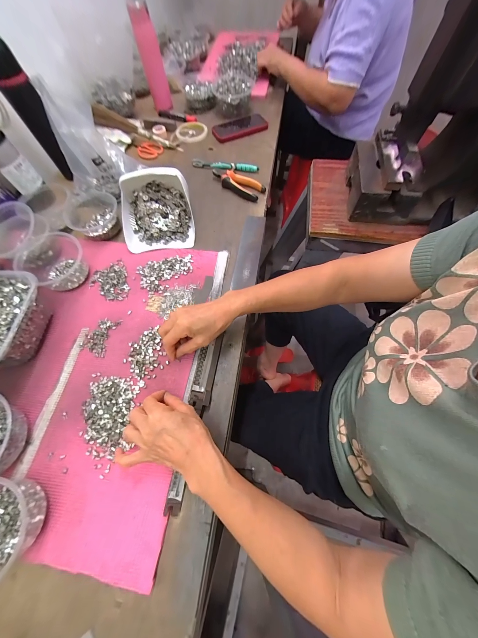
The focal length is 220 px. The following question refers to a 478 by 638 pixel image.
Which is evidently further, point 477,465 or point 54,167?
point 54,167

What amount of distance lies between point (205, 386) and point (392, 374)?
26.1cm

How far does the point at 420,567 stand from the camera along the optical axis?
0.603ft

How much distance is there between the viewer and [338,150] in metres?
1.04

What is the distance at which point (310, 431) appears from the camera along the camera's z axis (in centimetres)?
47.1

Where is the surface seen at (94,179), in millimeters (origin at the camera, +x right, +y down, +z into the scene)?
(-343, -331, 529)

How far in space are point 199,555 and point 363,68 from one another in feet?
4.07

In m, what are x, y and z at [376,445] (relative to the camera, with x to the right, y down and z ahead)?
(0.154, 0.142, 0.250)

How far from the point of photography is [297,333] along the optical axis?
0.68 m

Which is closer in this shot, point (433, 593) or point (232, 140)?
point (433, 593)

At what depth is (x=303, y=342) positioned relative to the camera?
0.66m

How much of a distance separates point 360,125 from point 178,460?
4.140 ft

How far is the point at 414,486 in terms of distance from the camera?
8.04 inches

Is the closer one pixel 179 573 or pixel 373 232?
pixel 179 573

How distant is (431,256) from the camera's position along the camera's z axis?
263 millimetres

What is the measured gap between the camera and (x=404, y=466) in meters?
0.22

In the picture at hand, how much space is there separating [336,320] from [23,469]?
66.1 cm

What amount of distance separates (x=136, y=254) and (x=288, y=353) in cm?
81.9

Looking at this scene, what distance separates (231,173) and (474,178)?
53.2 centimetres

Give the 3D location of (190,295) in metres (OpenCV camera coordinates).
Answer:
(-0.097, -0.046, 0.440)

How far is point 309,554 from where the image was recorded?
0.24m

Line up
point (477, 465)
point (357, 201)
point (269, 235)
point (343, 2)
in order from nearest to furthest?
point (477, 465), point (357, 201), point (343, 2), point (269, 235)

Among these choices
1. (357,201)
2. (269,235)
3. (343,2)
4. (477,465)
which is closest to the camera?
(477,465)
